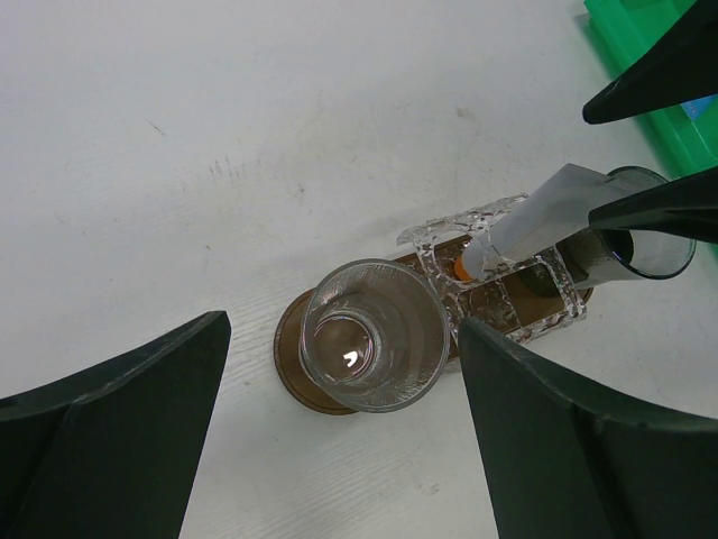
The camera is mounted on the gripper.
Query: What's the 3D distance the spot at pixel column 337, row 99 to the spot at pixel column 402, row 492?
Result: 35.5 centimetres.
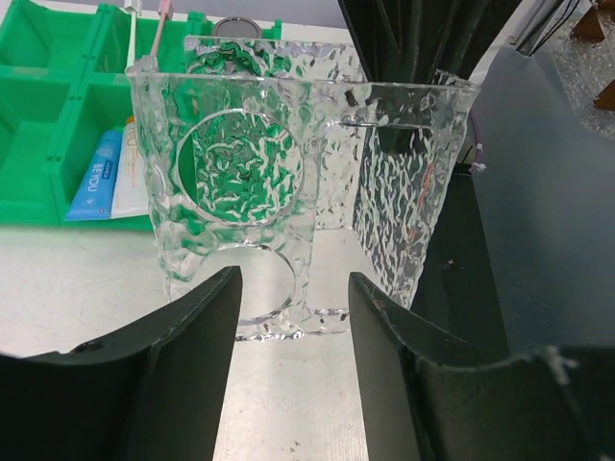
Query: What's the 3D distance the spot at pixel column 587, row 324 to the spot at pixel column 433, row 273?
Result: 20.8 centimetres.
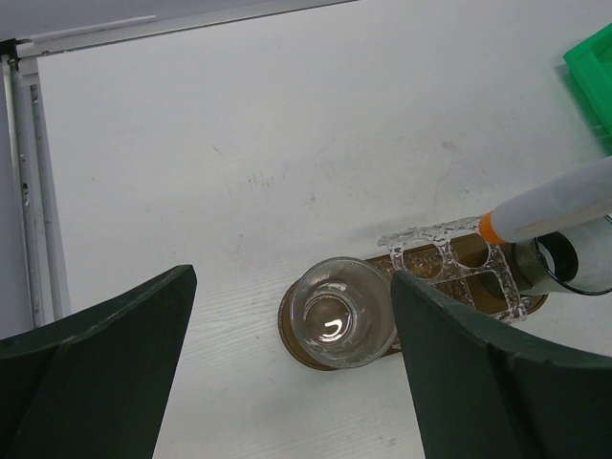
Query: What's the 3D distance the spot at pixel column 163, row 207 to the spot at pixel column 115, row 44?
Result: 24.9 centimetres.
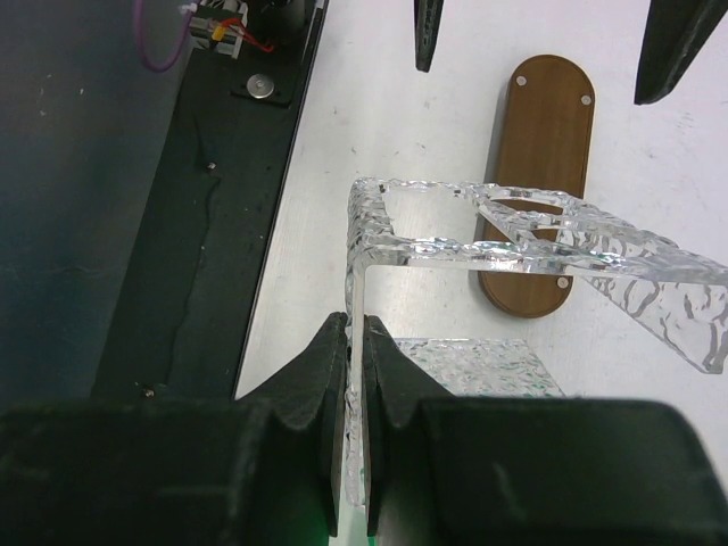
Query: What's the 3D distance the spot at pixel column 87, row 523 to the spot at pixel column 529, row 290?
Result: 47.3 centimetres.
